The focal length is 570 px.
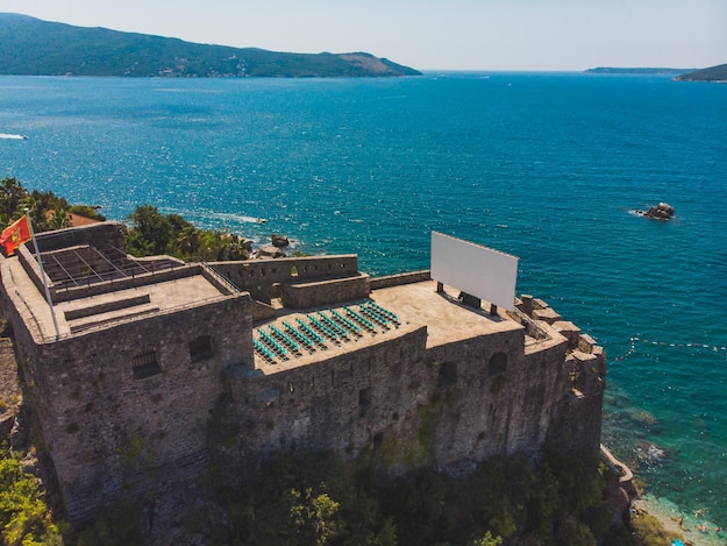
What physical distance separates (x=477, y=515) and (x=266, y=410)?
48.8 ft

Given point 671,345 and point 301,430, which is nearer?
point 301,430

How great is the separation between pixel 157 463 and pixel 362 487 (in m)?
11.0

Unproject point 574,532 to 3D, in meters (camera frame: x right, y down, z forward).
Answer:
(13.18, 16.24, 35.80)

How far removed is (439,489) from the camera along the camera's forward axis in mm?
32993

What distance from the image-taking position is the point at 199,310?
84.4 ft

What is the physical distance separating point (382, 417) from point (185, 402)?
10655mm

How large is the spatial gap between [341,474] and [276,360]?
6.78 meters

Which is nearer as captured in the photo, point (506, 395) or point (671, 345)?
point (506, 395)

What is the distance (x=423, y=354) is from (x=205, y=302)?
12.4 metres

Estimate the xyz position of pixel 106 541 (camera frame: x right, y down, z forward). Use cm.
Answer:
(-1111, 1162, 2474)

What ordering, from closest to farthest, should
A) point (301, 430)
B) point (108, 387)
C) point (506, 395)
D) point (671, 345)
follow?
point (108, 387) → point (301, 430) → point (506, 395) → point (671, 345)

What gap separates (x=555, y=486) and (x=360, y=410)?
48.6 feet

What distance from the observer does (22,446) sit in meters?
27.3

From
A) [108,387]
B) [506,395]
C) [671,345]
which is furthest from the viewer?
[671,345]

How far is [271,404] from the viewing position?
2768cm

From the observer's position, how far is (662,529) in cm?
3979

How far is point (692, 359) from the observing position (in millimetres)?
56621

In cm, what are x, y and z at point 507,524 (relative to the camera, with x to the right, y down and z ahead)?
(834, 1453, 3305)

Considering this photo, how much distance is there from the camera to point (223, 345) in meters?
27.1

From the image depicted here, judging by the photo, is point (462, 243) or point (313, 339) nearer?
point (313, 339)

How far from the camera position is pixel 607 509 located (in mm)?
38761

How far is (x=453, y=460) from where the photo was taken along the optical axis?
35.3 metres
